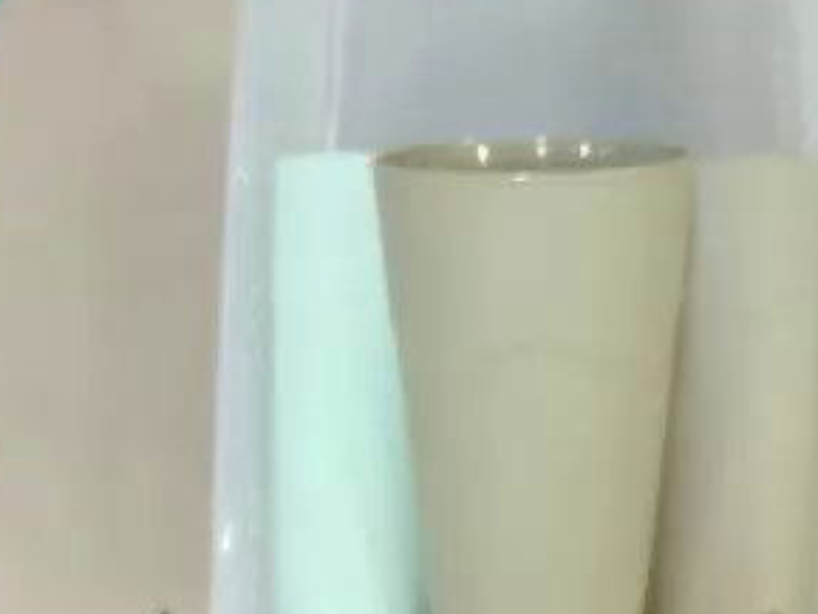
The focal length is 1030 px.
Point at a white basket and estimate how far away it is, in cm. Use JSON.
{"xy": [420, 4], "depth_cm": 44.3}
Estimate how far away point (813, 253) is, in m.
0.278
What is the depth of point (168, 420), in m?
0.417
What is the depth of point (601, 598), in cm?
27.5
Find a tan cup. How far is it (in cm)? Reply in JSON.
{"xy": [533, 253], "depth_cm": 23.9}
